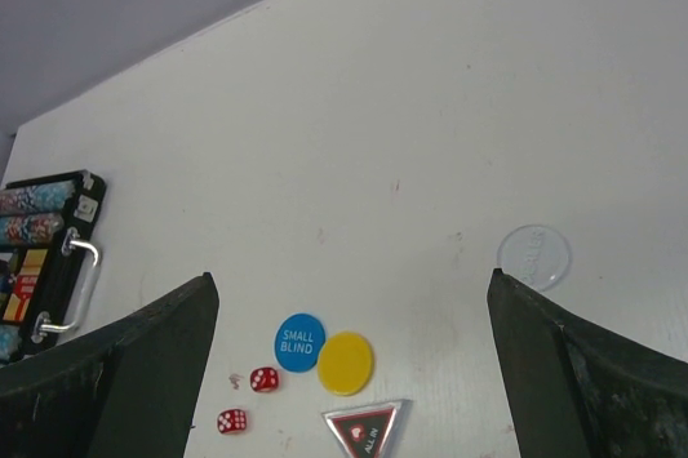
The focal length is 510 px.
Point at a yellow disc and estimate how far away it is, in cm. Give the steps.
Location: (347, 359)
Endpoints: (345, 332), (345, 395)
Span in pixels = 395 - 332 = 63 px
Physical span ≈ 4.9 cm
Distance = focal length * physical span / span in pixels = 510 * 4.9 / 63 = 39.7 cm
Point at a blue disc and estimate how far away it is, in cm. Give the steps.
Location: (301, 336)
Endpoints: (288, 370), (310, 315)
Span in pixels = sqrt((310 - 288)^2 + (370 - 315)^2) = 59 px
Physical span ≈ 5.0 cm
Distance = focal length * physical span / span in pixels = 510 * 5.0 / 59 = 43.2 cm
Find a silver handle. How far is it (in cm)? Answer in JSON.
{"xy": [43, 327], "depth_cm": 57.5}
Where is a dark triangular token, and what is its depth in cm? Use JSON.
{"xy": [364, 430], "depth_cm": 37.3}
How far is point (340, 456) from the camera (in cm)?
38.3
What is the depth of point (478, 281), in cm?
38.2
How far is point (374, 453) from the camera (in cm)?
36.3
